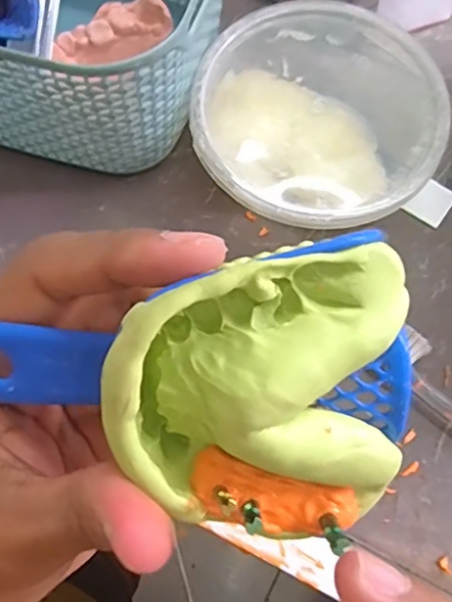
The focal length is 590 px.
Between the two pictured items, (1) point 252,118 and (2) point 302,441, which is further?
(1) point 252,118

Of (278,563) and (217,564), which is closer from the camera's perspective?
(278,563)

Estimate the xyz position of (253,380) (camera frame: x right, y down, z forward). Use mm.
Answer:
(5, 15, 114)

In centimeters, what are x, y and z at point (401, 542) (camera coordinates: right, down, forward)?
(6.8, 9.4, 22.8)

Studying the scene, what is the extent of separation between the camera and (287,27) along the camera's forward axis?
0.259 meters

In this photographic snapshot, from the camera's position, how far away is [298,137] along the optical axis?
0.255m

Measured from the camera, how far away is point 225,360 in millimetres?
119

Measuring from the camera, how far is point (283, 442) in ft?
0.382

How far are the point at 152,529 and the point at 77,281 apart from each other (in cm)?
5.5

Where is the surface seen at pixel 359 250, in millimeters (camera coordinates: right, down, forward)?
(26, -10, 118)

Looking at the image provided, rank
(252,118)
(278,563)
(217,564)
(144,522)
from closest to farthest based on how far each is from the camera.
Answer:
(144,522) → (278,563) → (252,118) → (217,564)

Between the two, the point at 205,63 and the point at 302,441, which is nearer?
the point at 302,441

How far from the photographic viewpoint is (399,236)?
0.273 metres

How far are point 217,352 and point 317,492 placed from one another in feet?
0.128

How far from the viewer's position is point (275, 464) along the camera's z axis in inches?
4.59

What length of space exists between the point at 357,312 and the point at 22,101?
0.168 meters

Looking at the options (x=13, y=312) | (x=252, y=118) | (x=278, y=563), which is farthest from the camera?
(x=252, y=118)

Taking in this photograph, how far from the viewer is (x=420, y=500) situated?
0.235 metres

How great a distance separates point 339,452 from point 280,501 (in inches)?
0.80

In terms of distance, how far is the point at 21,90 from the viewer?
0.714ft

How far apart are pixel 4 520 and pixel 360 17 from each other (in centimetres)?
24.3

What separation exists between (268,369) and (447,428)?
0.159 metres

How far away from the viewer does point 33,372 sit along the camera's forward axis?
0.144 metres
